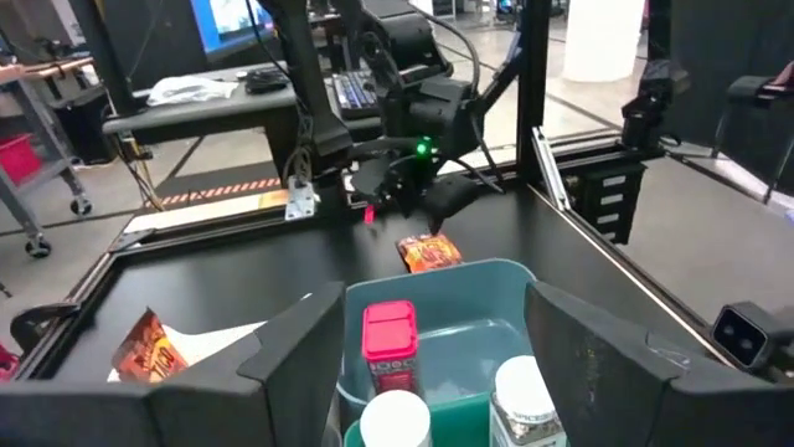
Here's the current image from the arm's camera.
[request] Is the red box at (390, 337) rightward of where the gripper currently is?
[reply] no
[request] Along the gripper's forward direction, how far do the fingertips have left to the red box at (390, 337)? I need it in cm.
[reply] approx. 20.0 centimeters
